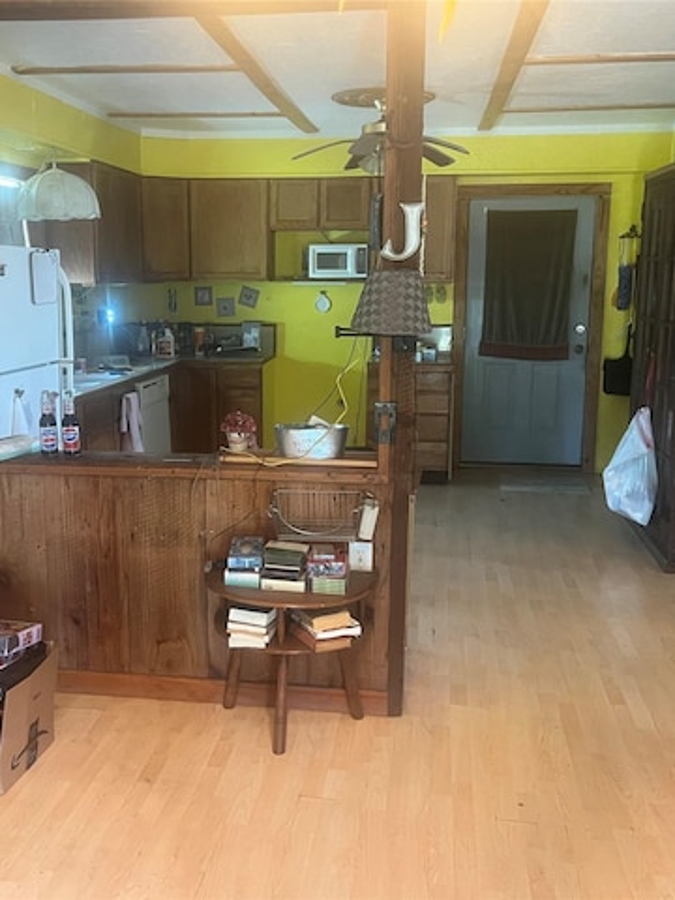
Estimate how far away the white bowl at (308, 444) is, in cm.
298.4
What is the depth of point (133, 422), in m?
4.88
